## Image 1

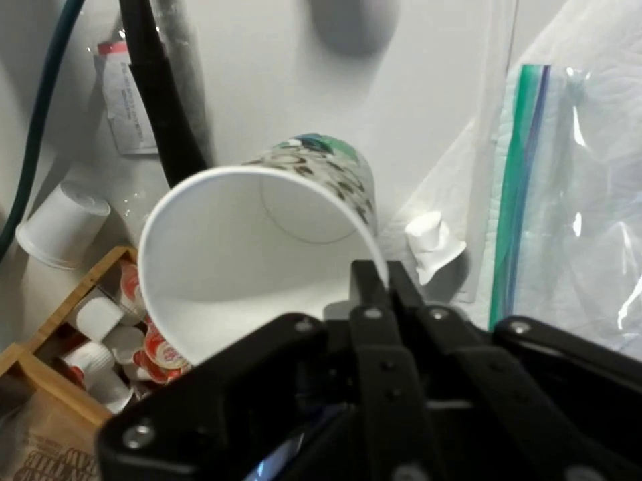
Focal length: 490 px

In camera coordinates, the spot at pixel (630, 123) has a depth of 0.295 metres.
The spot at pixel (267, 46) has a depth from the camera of 0.297 metres.
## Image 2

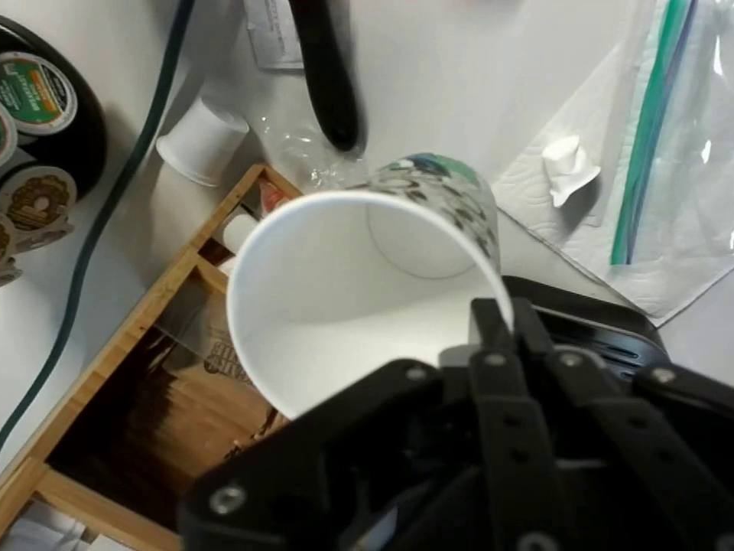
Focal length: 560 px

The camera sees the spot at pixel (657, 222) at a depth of 0.388 metres.
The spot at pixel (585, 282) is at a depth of 0.436 metres.
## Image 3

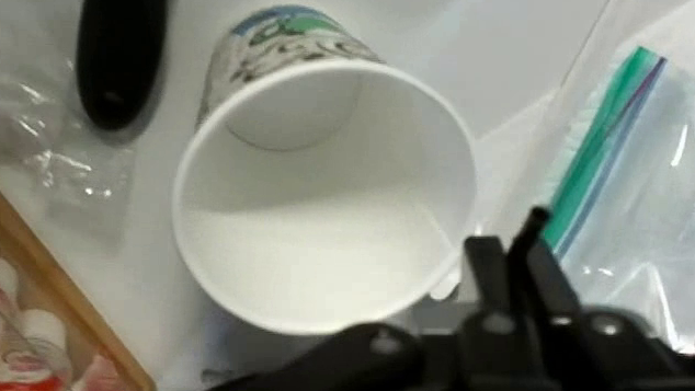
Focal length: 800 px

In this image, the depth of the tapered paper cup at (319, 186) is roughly 0.311 metres.
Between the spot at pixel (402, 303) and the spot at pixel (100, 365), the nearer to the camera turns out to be the spot at pixel (402, 303).
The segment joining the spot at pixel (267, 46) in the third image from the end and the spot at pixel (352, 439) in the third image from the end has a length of 0.263 metres.
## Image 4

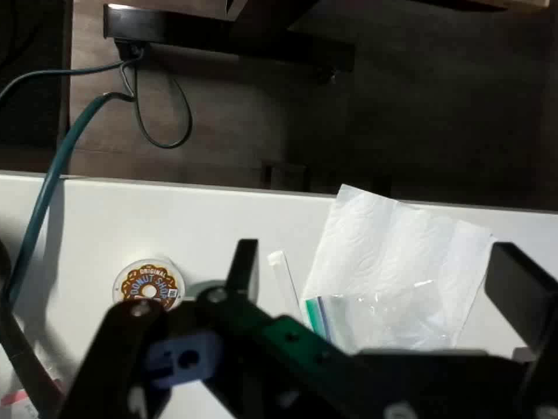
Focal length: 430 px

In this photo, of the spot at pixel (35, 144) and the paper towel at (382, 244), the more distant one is the spot at pixel (35, 144).
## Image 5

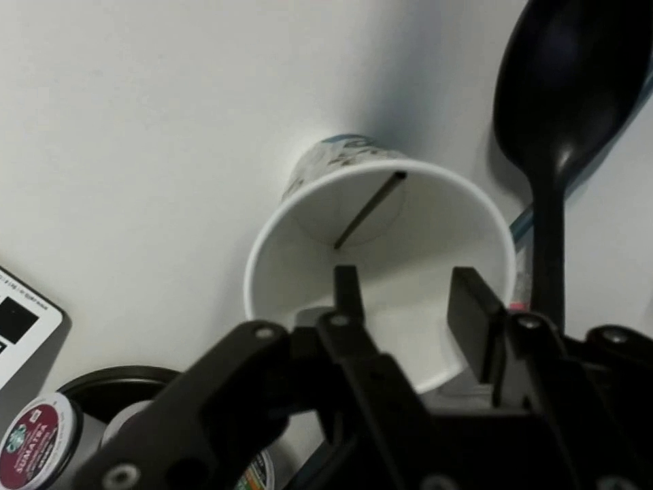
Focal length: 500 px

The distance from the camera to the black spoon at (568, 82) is 0.215 metres.
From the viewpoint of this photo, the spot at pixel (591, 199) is 0.279 metres away.
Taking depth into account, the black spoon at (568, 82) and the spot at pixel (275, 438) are 0.189 metres apart.
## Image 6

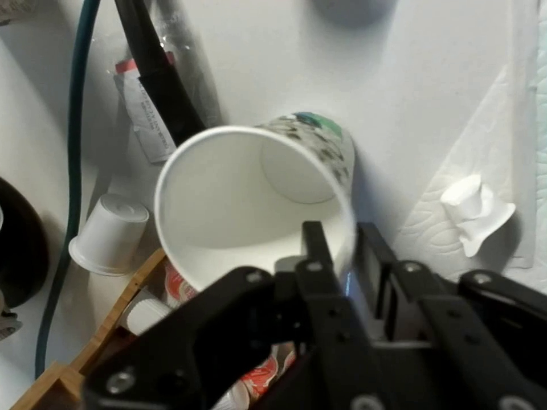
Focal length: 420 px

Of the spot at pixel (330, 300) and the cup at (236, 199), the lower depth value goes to the spot at pixel (330, 300).
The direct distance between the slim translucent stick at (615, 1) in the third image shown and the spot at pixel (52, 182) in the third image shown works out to 0.243 metres.
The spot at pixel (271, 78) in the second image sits 0.383 metres from the camera.
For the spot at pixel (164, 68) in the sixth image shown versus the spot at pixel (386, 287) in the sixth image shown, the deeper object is the spot at pixel (164, 68) in the sixth image shown.
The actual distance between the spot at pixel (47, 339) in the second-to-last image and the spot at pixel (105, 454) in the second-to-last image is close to 0.244 metres.
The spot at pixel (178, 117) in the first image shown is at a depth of 0.287 metres.
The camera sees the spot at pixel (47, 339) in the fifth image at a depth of 0.289 metres.
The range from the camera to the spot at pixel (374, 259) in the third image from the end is 0.403 metres.
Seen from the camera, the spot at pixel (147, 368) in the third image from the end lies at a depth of 0.093 metres.
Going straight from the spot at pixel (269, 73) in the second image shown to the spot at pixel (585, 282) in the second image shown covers 0.282 metres.
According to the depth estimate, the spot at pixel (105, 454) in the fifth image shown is 0.081 metres from the camera.
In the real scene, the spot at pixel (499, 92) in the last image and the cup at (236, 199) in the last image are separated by 0.159 metres, point to point.
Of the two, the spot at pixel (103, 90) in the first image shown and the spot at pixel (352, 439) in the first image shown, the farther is the spot at pixel (103, 90) in the first image shown.
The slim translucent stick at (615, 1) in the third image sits 0.336 metres from the camera.
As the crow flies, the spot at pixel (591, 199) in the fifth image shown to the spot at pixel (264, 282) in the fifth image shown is 0.202 metres.
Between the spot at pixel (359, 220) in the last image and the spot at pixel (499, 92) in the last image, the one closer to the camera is the spot at pixel (499, 92) in the last image.
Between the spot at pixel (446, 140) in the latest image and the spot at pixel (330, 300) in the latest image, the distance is 0.187 metres.
